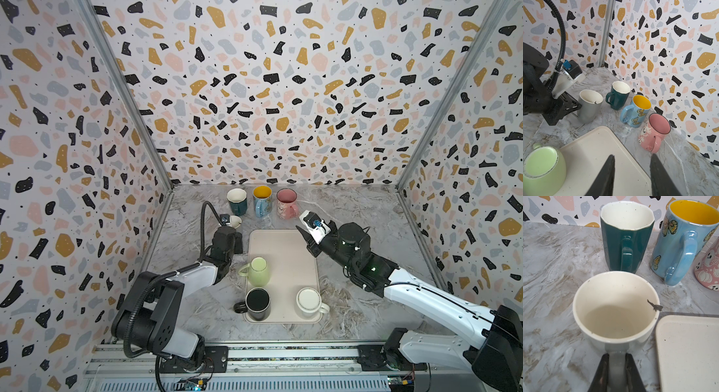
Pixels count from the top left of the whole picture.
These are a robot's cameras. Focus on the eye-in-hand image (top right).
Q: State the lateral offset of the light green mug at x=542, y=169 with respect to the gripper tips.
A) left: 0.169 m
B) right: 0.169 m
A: A
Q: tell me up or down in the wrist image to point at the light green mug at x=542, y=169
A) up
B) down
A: B
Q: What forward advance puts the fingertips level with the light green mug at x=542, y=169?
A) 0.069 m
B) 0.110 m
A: A
